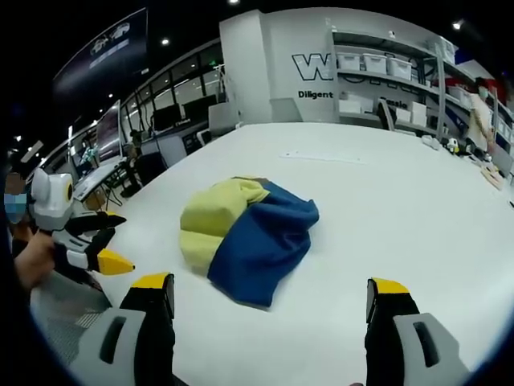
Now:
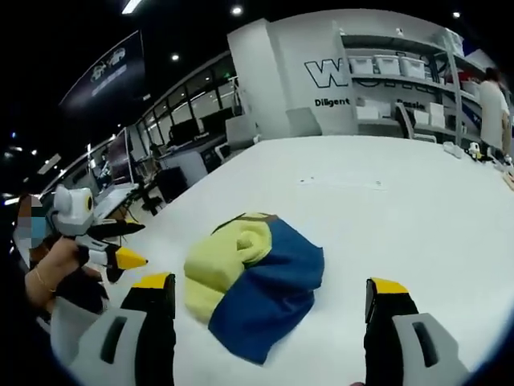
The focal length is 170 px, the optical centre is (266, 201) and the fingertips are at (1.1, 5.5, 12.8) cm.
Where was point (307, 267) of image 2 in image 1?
[302, 209]
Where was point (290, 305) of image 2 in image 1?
[290, 243]
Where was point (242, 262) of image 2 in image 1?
[246, 199]
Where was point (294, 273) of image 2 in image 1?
[292, 210]
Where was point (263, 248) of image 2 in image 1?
[262, 191]
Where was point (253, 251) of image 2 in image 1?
[254, 192]
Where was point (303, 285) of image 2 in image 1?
[301, 222]
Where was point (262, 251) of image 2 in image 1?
[261, 193]
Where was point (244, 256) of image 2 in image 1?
[247, 194]
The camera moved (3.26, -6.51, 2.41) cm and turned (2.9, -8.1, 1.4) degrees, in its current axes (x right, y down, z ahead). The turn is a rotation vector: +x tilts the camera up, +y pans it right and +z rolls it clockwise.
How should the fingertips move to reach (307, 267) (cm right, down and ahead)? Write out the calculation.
Same point in image 1: (302, 209)
Lens distortion: too large to triangulate
Depth ≈ 20.5 cm
Right of the camera ≈ 5.3 cm
Down from the camera ≈ 8.7 cm
Offset = (right, down, depth) - fingertips = (5.3, 8.7, 20.5) - (1.1, 5.5, 12.8) = (4.2, 3.2, 7.7) cm
Between the fingers? no
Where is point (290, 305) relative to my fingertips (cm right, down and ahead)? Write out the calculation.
Same point in image 1: (290, 243)
Lens distortion: too large to triangulate
Depth ≈ 18.4 cm
Right of the camera ≈ 3.0 cm
Down from the camera ≈ 13.3 cm
Offset = (right, down, depth) - fingertips = (3.0, 13.3, 18.4) - (1.1, 5.5, 12.8) = (1.9, 7.8, 5.6) cm
Between the fingers? no
